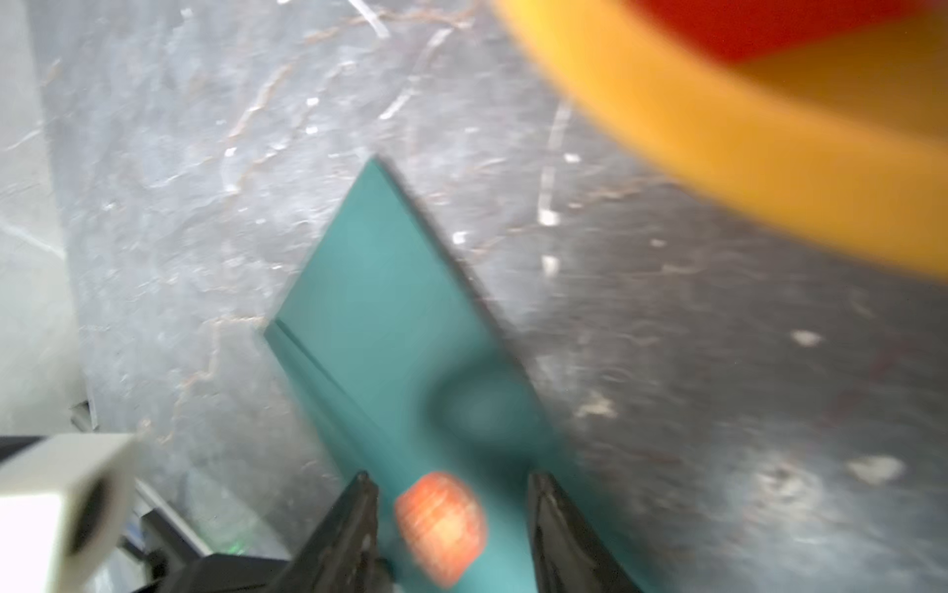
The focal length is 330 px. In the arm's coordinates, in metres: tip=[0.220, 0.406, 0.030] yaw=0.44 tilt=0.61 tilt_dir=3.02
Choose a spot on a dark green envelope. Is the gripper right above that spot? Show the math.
Dark green envelope: pixel (416, 396)
Where the gripper would land: (485, 453)
Offset right in the picture ≈ -0.028 m
Offset up in the picture ≈ 0.013 m
Picture right, in the arm's axes = (cos(yaw), sin(yaw)) = (cos(0.44), sin(0.44)) = (0.905, 0.426)
Picture up, in the arm's axes = (-sin(yaw), cos(yaw)) = (-0.426, 0.905)
Move = offset right · picture right + offset up · picture up = -0.028 · (0.905, 0.426) + 0.013 · (-0.426, 0.905) = (-0.031, 0.000) m
New position = tip + move = (0.220, 0.406) + (-0.031, 0.000) = (0.189, 0.406) m
Length of the move = √((-0.031)² + 0.000²) = 0.031 m
Lined up (within 0.02 m)? 0.031 ≥ 0.02, so no
